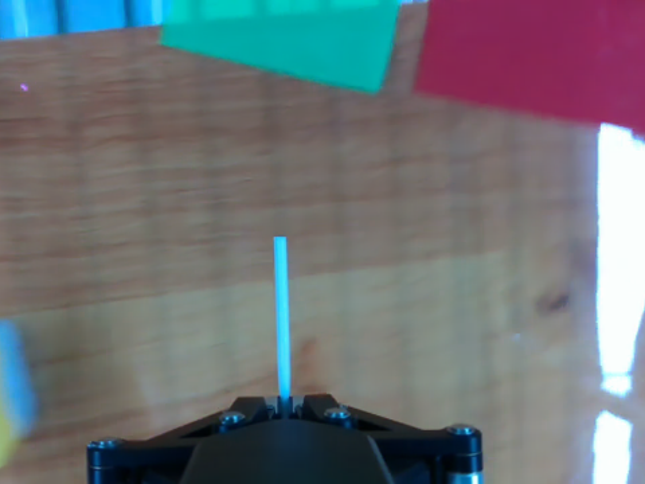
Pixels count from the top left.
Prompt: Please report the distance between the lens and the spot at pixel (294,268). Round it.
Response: 40 cm

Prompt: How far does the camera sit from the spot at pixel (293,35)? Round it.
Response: 38 cm

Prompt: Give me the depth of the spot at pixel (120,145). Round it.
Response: 37 cm

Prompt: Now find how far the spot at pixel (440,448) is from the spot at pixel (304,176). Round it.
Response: 28 cm

